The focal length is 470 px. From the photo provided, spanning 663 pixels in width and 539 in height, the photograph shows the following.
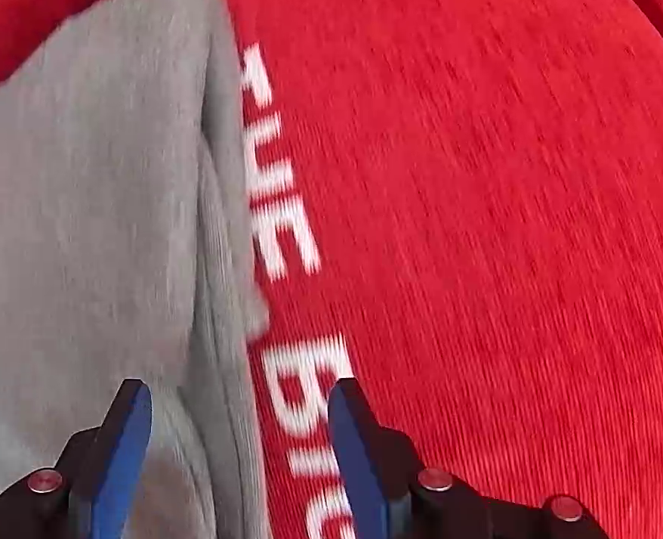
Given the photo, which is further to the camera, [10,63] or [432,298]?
[10,63]

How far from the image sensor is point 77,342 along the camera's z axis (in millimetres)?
156

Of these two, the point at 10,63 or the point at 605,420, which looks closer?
the point at 605,420

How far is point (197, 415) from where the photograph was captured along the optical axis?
0.14 metres

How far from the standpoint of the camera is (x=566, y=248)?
5.25 inches

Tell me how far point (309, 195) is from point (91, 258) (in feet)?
0.27

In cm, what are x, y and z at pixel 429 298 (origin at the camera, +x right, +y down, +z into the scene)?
(3.1, 0.9, 14.6)

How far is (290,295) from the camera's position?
0.534 ft

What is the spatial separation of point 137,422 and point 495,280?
0.11m

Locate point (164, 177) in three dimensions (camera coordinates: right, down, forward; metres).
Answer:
(-0.054, -0.031, 0.145)

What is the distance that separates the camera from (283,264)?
165 millimetres

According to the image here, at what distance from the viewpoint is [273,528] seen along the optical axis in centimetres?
15.6

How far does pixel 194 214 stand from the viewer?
5.76 inches

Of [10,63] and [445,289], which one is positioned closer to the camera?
[445,289]

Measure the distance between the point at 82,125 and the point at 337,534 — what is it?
186 millimetres

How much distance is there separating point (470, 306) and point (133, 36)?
0.517 feet

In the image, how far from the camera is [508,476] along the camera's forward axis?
0.13 m

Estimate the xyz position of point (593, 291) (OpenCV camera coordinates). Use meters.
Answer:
(0.083, 0.007, 0.129)

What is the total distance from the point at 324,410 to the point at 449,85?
0.392 ft

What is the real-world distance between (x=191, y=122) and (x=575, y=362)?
148 mm

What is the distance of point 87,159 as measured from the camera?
0.519 feet
